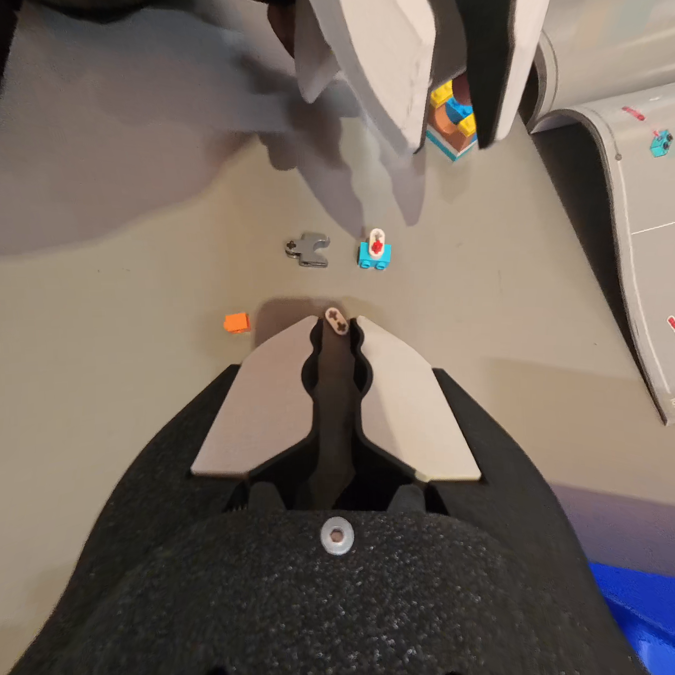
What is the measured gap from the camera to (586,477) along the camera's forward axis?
13.7cm

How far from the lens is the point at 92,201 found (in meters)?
0.16

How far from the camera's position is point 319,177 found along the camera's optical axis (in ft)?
0.54

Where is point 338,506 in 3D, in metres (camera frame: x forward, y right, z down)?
(0.132, 0.001, 0.079)

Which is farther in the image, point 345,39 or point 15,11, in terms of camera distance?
point 15,11

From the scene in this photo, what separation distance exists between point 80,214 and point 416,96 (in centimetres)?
18.2

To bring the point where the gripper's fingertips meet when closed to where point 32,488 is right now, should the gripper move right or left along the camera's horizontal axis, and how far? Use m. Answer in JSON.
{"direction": "left", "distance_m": 0.140}

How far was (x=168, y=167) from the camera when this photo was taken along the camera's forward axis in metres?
0.16

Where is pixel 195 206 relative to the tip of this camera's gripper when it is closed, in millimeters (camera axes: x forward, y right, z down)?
(14, -79, -66)

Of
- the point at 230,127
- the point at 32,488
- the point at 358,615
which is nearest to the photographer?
the point at 358,615

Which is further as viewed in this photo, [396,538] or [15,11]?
[15,11]

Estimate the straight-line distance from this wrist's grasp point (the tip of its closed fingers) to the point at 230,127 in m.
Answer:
0.14

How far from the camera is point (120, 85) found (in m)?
0.17

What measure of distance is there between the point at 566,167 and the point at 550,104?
36mm

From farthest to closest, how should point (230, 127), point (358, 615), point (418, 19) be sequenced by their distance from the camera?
point (230, 127), point (418, 19), point (358, 615)

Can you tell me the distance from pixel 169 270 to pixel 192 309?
1.01 inches

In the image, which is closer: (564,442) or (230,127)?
(564,442)

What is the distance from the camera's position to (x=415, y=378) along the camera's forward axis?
92mm

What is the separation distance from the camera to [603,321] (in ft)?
0.50

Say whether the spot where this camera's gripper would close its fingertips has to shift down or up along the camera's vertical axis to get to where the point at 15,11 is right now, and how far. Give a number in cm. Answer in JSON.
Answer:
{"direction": "up", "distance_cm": 19.9}

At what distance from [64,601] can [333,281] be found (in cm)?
13.6

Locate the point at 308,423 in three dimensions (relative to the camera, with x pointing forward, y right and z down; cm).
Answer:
(7.5, -0.8, 2.3)

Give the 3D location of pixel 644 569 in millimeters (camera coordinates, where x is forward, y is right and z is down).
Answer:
(130, 140, 106)

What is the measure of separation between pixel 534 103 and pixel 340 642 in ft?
0.86

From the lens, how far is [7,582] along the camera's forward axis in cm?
12.3

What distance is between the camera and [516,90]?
0.08 m

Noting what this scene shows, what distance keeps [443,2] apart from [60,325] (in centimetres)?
21.3
